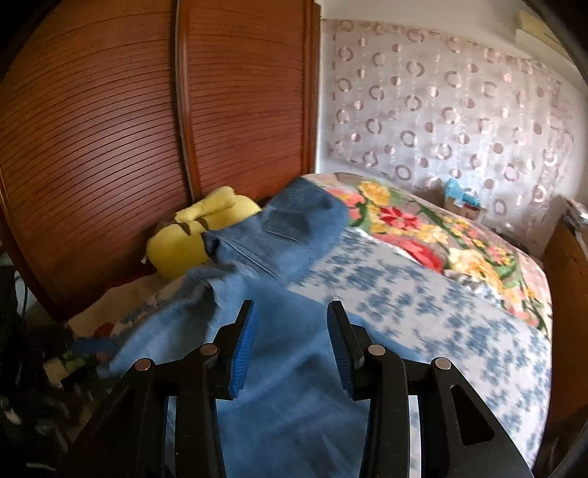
* **depth order pixel x=293, y=108 vs pixel x=362, y=192 - farther:** Pixel x=362, y=192.
* **the sheer curtain at pixel x=459, y=121 camera range:** 120.9 centimetres.
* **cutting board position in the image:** Not visible.
* **range to pixel x=440, y=334:** 35.0 centimetres.
* **slatted reddish wooden wardrobe (x, y):** x=110, y=147
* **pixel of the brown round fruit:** Not found.
